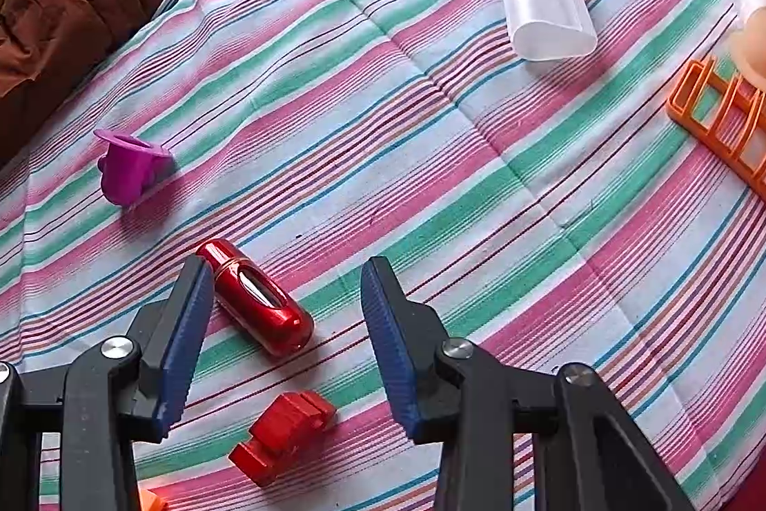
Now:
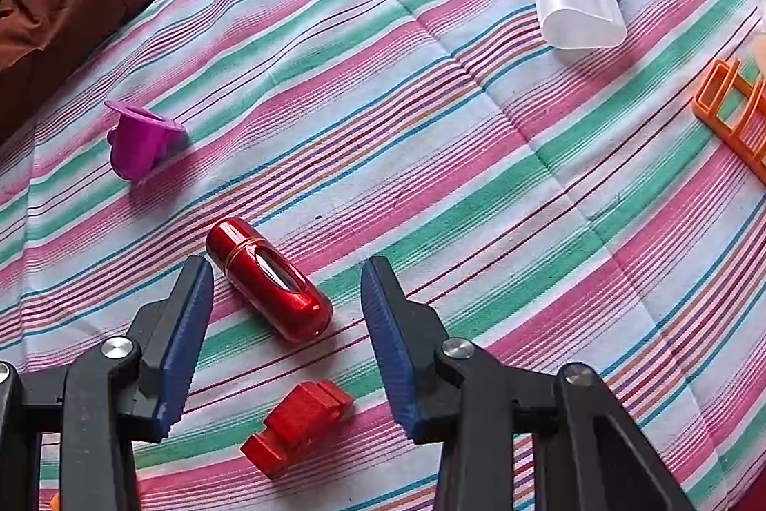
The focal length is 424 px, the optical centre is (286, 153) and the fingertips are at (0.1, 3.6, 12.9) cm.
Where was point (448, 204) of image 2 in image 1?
[423, 218]
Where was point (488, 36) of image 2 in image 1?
[461, 53]
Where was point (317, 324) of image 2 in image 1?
[298, 338]
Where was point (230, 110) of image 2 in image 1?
[214, 135]
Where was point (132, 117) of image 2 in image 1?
[120, 145]
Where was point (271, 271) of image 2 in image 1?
[254, 289]
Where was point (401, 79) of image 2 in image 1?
[377, 99]
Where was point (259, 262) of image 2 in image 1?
[242, 280]
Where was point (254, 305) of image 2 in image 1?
[239, 322]
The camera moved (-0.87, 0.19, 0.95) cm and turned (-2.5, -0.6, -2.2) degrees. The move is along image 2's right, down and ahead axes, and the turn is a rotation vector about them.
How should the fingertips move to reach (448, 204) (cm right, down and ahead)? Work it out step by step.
Same point in image 1: (423, 218)
Lens distortion: too large to triangulate
Depth by eye ≈ 18.5 cm
Right of the camera ≈ 7.5 cm
Down from the camera ≈ 2.3 cm
From the fingertips = (right, down, depth) - fingertips = (7.5, 2.3, 18.5) - (0.1, 3.6, 12.9) = (7.4, -1.3, 5.6) cm
Between the fingers? no
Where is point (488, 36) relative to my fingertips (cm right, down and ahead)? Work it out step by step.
Same point in image 1: (461, 53)
Lens distortion: too large to triangulate
Depth by eye ≈ 22.1 cm
Right of the camera ≈ 11.8 cm
Down from the camera ≈ -6.8 cm
From the fingertips = (right, down, depth) - fingertips = (11.8, -6.8, 22.1) - (0.1, 3.6, 12.9) = (11.7, -10.4, 9.2) cm
Between the fingers? no
